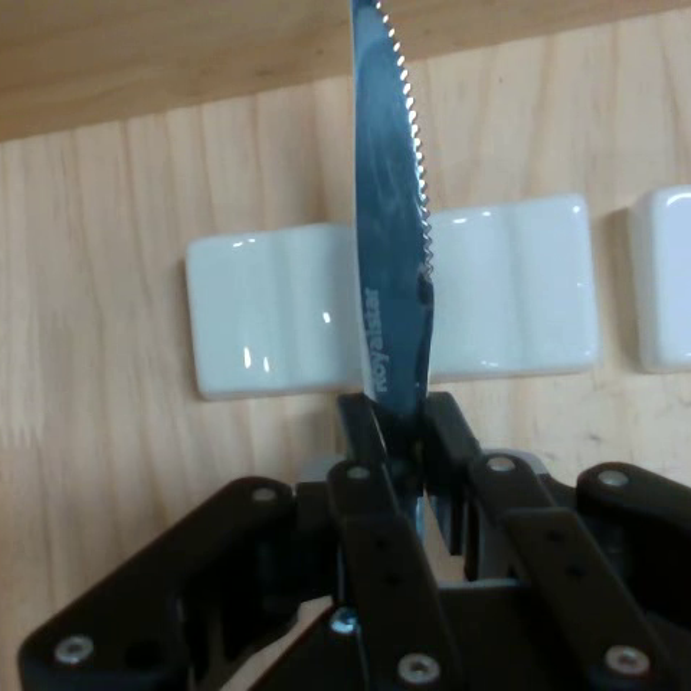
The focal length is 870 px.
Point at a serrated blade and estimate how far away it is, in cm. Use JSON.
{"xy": [393, 238], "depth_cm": 18.1}
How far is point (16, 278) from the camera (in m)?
0.261
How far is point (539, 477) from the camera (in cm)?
14.9
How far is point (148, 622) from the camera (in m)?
0.111
